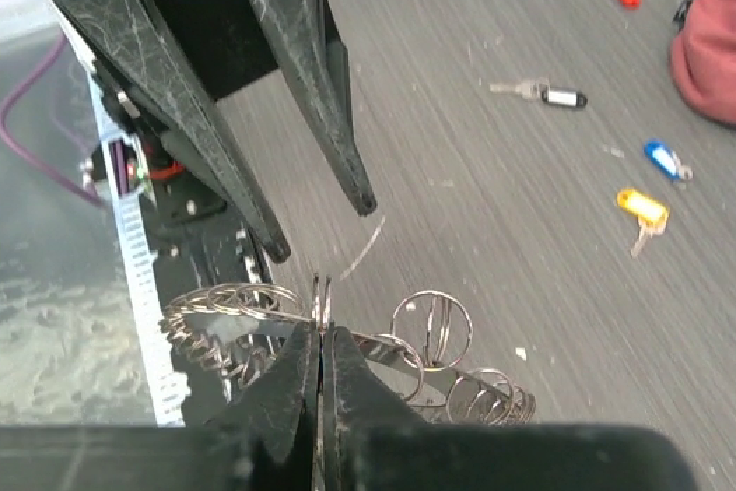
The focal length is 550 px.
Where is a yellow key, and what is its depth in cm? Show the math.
Pixel: (634, 202)
Edges: (617, 195), (665, 220)
Apparent size = √((665 − 617)² + (220 − 195)²) = 54 px
Actual size ≈ 4.9 cm
Depth = focal length × actual size / apparent size = 550 × 4.9 / 54 = 49.9 cm
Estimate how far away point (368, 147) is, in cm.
59.0
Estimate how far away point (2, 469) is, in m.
0.033
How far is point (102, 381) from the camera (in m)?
0.510
